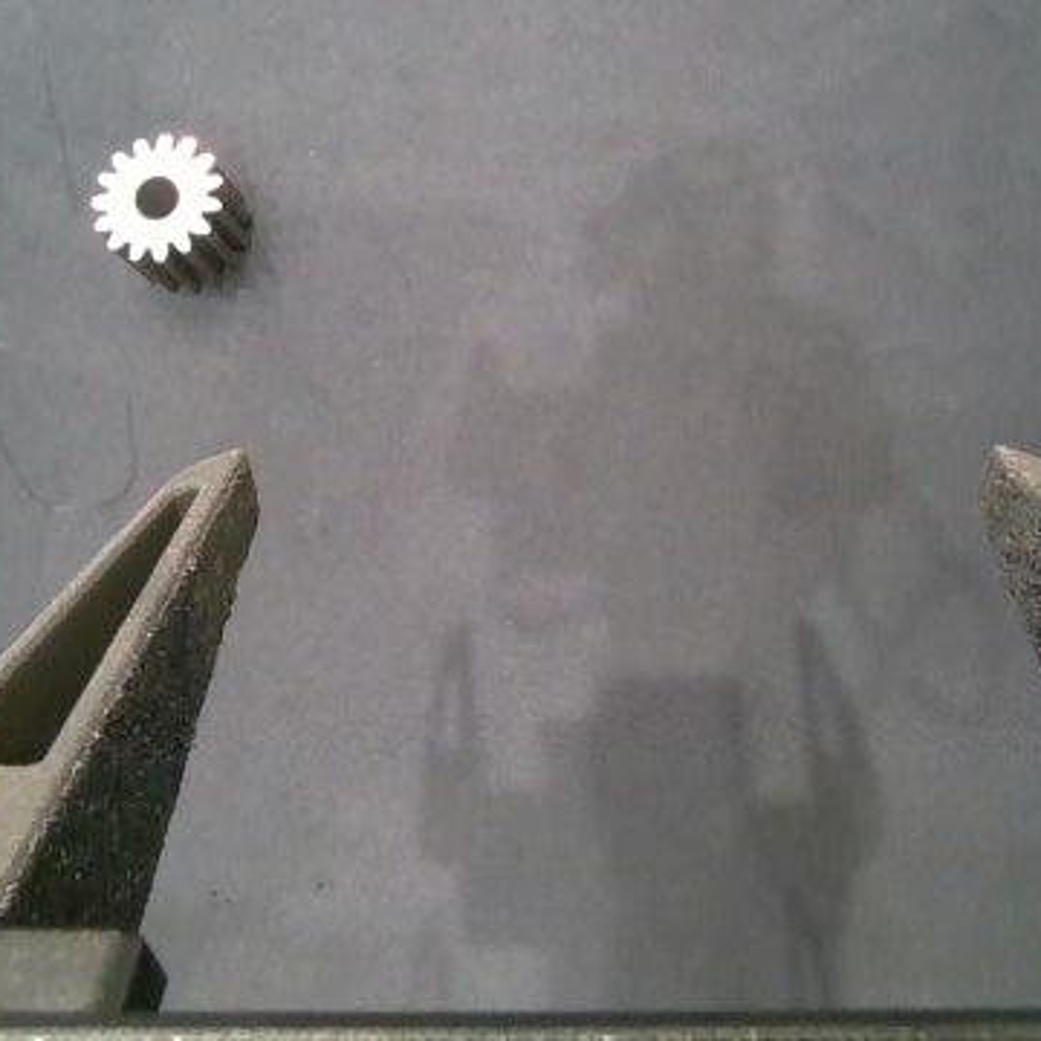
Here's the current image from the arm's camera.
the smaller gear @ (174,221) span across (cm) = 4.2
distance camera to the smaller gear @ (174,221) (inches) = 11.4
